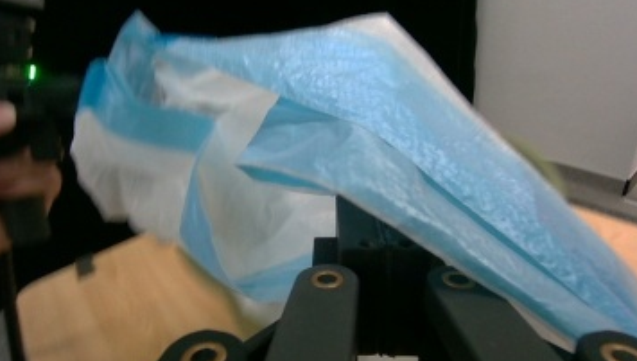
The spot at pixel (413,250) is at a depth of 8.0 cm.
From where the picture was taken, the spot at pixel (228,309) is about 41.7 cm away.
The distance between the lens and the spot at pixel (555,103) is 165.5 cm.
